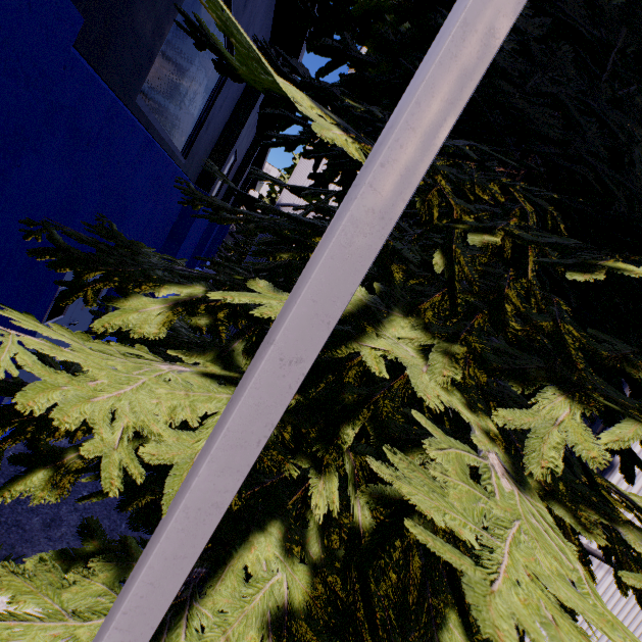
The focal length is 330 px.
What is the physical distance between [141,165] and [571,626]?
278 inches

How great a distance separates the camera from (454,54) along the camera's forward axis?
1100 mm

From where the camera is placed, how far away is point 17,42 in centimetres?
178

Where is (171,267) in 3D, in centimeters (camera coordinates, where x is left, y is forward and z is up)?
(162, 355, 58)

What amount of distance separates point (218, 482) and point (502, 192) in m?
4.71

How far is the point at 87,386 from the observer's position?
163 cm

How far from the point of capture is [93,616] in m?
1.70

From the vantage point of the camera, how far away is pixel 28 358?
1468mm

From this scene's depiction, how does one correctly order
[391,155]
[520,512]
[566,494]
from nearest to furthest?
[391,155] → [520,512] → [566,494]

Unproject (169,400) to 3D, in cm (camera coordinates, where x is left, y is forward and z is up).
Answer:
(91, 197, -48)

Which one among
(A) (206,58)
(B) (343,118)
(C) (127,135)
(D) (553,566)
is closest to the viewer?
(D) (553,566)

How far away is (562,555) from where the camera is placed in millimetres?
1317

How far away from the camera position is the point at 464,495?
1.24 meters

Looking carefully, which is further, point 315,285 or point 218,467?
point 218,467

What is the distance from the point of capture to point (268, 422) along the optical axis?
1272mm

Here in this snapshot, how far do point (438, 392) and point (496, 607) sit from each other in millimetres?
1341

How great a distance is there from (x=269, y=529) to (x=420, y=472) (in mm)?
1892

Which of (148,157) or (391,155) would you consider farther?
(148,157)

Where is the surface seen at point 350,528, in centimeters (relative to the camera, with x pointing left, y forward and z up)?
(-20, 216, -137)

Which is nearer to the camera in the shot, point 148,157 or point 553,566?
point 553,566

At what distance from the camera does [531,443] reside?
66.2 inches

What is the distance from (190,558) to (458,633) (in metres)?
2.85

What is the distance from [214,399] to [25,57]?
2286 millimetres
